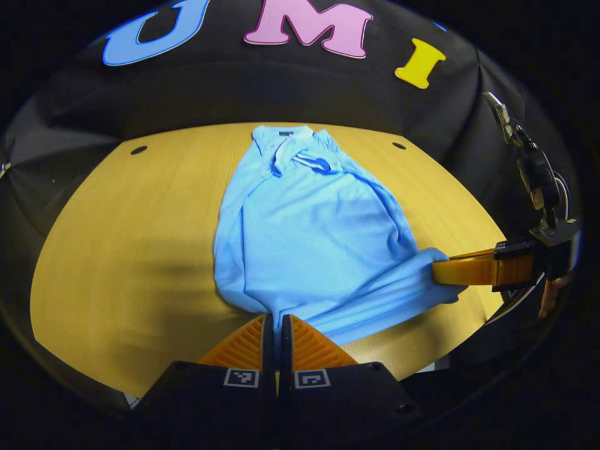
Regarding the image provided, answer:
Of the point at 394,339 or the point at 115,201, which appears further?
the point at 115,201

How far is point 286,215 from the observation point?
0.278m

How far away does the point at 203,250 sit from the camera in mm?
220

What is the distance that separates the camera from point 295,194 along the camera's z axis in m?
0.316

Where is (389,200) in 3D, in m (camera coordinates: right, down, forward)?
(0.158, -0.049, 0.326)

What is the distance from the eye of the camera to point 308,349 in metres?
0.088

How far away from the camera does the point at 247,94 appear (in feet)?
1.430

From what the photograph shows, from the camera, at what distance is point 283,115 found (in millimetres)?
539

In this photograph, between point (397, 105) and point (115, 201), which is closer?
point (115, 201)

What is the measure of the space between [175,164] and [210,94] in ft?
0.909

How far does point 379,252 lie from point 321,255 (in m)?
0.083

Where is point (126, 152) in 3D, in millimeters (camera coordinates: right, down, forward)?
(-482, -244, 369)

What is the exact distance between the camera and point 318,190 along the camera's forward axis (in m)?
0.327

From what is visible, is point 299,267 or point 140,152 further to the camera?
point 140,152

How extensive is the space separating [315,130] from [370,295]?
1.802ft

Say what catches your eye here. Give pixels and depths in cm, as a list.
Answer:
- bare wooden table [130,250]: 19.5 cm

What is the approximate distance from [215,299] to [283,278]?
0.078 metres

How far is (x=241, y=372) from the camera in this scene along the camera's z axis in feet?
0.187
